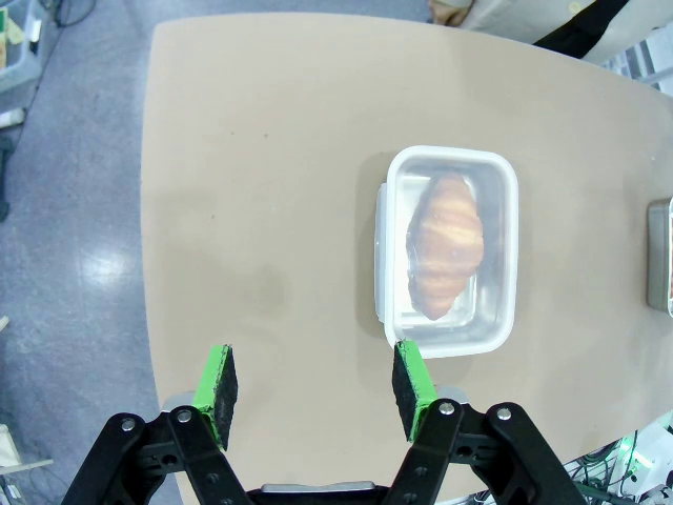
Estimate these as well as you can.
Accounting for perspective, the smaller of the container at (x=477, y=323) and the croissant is the croissant.
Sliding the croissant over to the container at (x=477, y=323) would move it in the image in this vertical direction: down.
